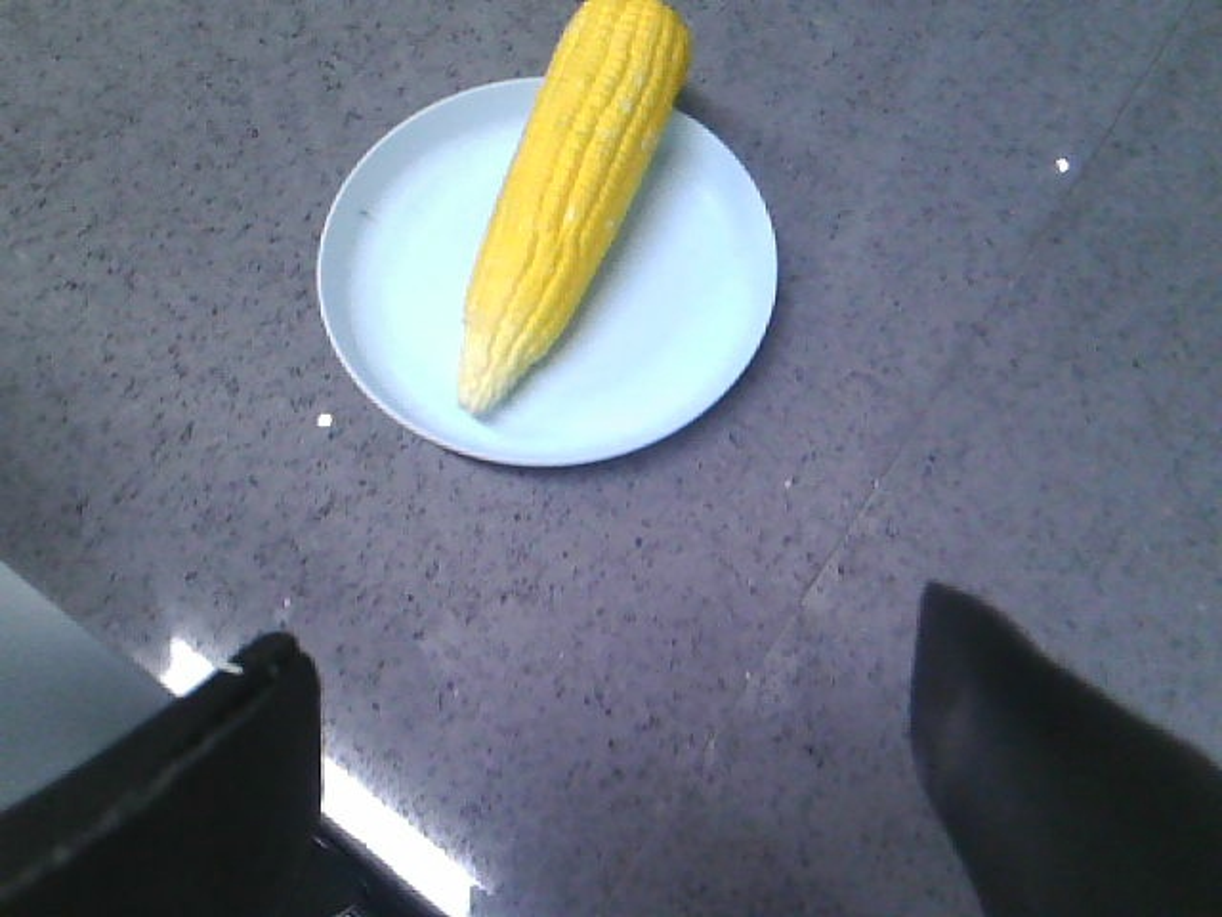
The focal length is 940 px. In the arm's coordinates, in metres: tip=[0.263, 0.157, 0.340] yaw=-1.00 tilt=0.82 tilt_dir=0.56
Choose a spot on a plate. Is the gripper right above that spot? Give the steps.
Plate: pixel (669, 325)
Going straight down, the gripper lands at: (623, 826)
Gap right in the picture: about 0.023 m
Gap up in the picture: about 0.188 m
Picture right, in the arm's axes = (cos(yaw), sin(yaw)) = (cos(-1.00), sin(-1.00)) = (0.540, -0.841)
Picture up, in the arm's axes = (-sin(yaw), cos(yaw)) = (0.841, 0.540)
Move = gap right * picture right + gap up * picture up = 0.023 * (0.540, -0.841) + 0.188 * (0.841, 0.540) = (0.171, 0.082) m
Target = tip + move = (0.263, 0.157) + (0.171, 0.082) = (0.434, 0.239) m
Length of the move = sqrt(0.171^2 + 0.082^2) = 0.190 m
Lined up (within 0.02 m)? 0.190 >= 0.02, so no
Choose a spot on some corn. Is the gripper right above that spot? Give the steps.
Corn: pixel (617, 71)
Going straight down, the gripper lands at: (623, 826)
Gap right in the picture: about 0.004 m
Gap up in the picture: about 0.261 m
Picture right, in the arm's axes = (cos(yaw), sin(yaw)) = (cos(-1.00), sin(-1.00)) = (0.540, -0.841)
Picture up, in the arm's axes = (-sin(yaw), cos(yaw)) = (0.841, 0.540)
Move = gap right * picture right + gap up * picture up = 0.004 * (0.540, -0.841) + 0.261 * (0.841, 0.540) = (0.222, 0.138) m
Target = tip + move = (0.263, 0.157) + (0.222, 0.138) = (0.485, 0.295) m
Length of the move = sqrt(0.222^2 + 0.138^2) = 0.261 m
Lined up (within 0.02 m)? 0.261 >= 0.02, so no
